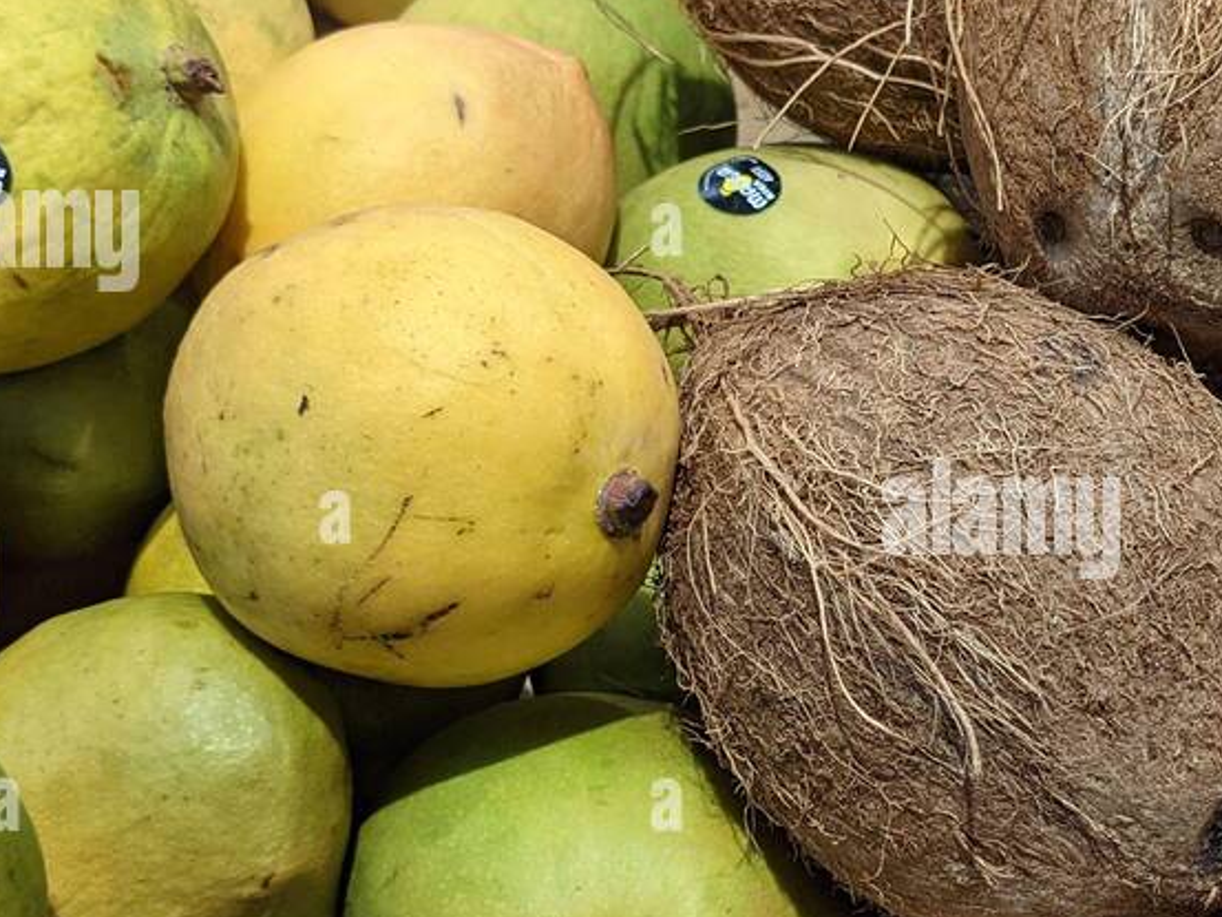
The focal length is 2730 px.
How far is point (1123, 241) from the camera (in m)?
0.491
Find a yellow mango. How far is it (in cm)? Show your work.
Location: (423, 138)
Endpoints: (244, 146), (611, 129)
Size in the image = √((611 - 244)² + (146 - 129)²) = 367 px
Actual size ≈ 7.0 cm
Distance = focal length × actual size / size in the image = 2730 × 7.0 / 367 = 52.1 cm
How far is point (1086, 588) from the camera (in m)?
0.452
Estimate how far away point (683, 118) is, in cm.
63.7
